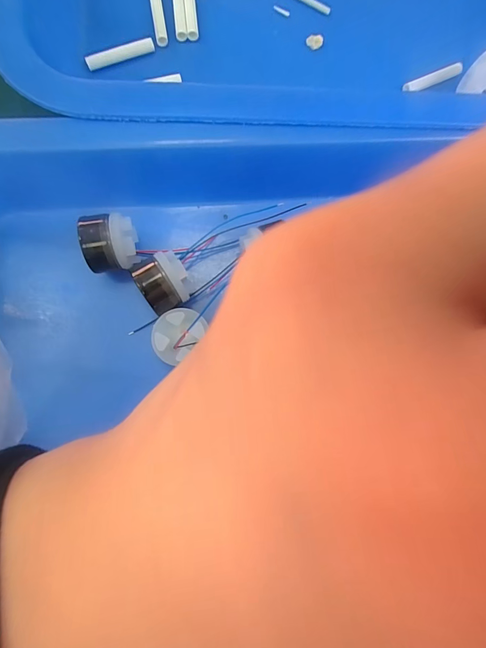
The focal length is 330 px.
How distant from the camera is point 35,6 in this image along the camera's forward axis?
0.13 m

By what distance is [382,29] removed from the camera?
0.17 m

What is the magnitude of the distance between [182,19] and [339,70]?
0.08m

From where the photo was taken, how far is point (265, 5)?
157mm

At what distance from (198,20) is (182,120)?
0.07 meters

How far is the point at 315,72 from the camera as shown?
0.16 metres

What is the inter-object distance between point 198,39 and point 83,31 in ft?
0.16

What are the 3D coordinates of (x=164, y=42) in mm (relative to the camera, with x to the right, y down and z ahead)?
(-35, -128, 151)

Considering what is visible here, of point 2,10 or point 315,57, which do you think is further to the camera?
point 315,57

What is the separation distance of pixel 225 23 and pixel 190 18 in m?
0.02

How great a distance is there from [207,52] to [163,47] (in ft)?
0.07

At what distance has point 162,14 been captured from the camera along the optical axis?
0.494ft

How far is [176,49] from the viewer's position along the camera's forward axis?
15.2 cm

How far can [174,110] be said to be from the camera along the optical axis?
0.12 metres

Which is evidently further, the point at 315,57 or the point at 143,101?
the point at 315,57

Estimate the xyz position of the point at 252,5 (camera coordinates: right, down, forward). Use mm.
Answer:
(5, -151, 157)

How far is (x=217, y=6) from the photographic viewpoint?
155mm

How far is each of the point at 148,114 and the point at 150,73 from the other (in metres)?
0.05

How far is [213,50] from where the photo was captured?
154 mm

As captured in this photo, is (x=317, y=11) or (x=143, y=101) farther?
(x=317, y=11)

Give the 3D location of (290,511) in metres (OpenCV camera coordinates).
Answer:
(0.014, 0.055, 0.098)
